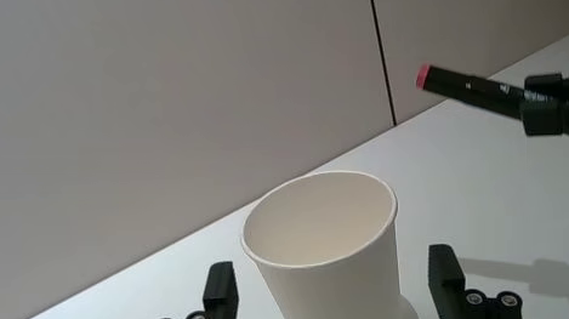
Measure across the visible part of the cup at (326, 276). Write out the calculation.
Real span ≈ 7.0 cm
Edges: (268, 287), (397, 264)
Span in the image = √((397 - 268)² + (287 - 264)²) = 131 px
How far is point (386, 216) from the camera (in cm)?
26.8
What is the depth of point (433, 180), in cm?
46.6
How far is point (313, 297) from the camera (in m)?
0.239
